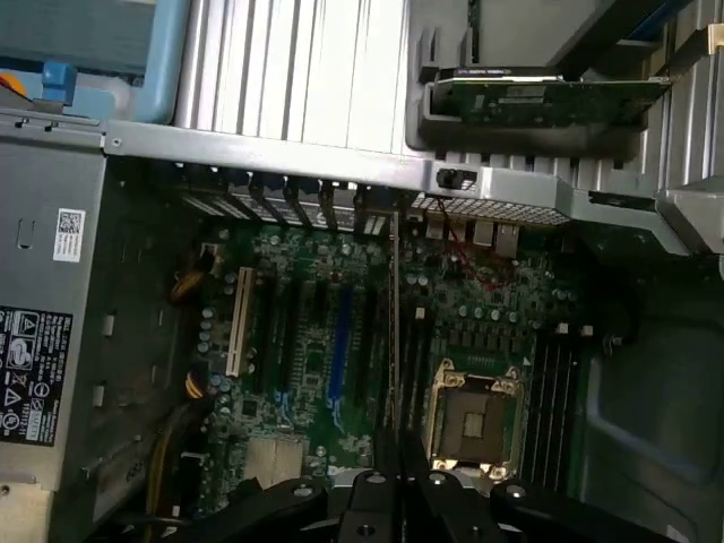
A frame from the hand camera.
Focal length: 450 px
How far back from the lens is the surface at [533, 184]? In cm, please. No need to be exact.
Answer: 22 cm
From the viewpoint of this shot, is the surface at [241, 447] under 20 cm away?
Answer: no
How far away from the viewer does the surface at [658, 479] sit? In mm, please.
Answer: 276 mm
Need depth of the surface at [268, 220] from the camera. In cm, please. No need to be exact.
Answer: 35 cm
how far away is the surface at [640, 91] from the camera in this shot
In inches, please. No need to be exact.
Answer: 12 in
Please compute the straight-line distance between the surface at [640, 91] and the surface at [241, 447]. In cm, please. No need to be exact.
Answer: 40 cm
